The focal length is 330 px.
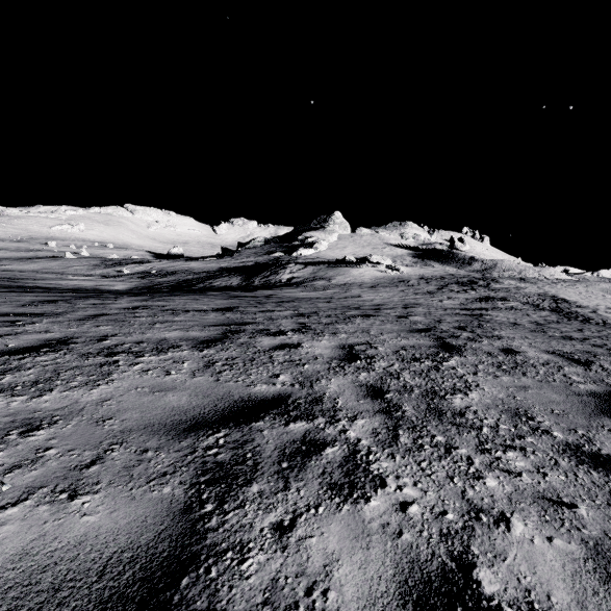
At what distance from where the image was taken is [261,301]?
1278 cm

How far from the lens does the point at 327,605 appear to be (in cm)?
126

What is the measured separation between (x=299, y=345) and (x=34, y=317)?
186 inches

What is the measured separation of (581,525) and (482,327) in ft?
26.8

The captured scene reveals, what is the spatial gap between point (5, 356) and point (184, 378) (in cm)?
210

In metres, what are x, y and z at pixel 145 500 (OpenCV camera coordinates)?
(-0.83, 1.02, 1.74)

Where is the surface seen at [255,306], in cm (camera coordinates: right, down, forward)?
(-155, 4, 1041)

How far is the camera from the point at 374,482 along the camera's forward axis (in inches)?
79.7

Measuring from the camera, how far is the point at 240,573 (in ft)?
4.50

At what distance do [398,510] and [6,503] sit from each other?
1.98 meters

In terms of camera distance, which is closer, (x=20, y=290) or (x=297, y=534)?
(x=297, y=534)

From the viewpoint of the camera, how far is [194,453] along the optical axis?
86.1 inches

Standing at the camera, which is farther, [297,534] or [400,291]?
[400,291]

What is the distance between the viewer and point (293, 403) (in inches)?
122

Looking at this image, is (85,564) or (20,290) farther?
(20,290)

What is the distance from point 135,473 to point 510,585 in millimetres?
1954

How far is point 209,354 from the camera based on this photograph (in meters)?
4.45

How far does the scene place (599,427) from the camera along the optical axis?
120 inches

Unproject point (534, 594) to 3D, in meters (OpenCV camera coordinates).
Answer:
(0.96, 1.21, 1.36)

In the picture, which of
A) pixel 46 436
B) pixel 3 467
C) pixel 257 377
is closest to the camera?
pixel 3 467

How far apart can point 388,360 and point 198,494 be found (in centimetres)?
353

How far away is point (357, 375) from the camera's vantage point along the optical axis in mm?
4062

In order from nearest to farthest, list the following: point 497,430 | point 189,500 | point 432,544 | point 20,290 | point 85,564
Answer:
point 85,564 → point 432,544 → point 189,500 → point 497,430 → point 20,290
